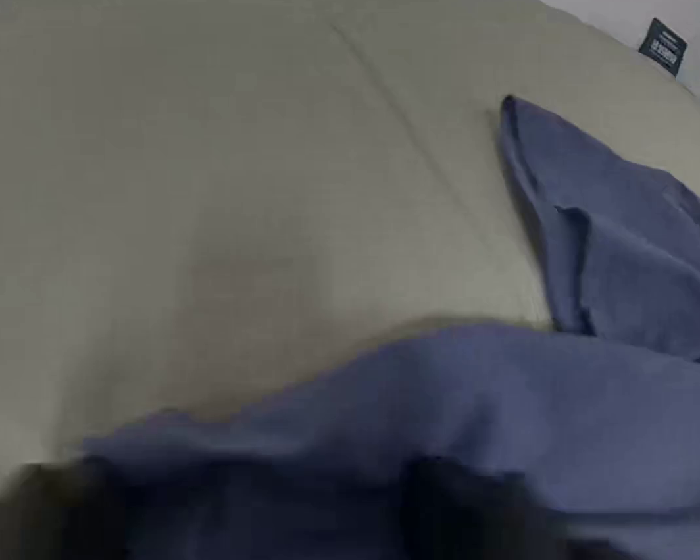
**Question:** Give me the range from the camera to the surface at (254, 260).
**Answer:** 13.9 cm

**Question:** What's the depth to the surface at (150, 343)?
**Answer:** 11.5 cm

**Question:** Looking at this photo, what's the depth of the surface at (346, 295)?
**Answer:** 14.0 cm

**Question:** How far from the surface at (254, 260) is the surface at (150, 343)?
**Answer:** 5.0 cm

**Question:** For the log: distance between the surface at (346, 295) and the surface at (85, 181)?
**Answer:** 13.3 cm

**Question:** Distance of the surface at (267, 289) from the lens?
**Answer:** 13.4 cm

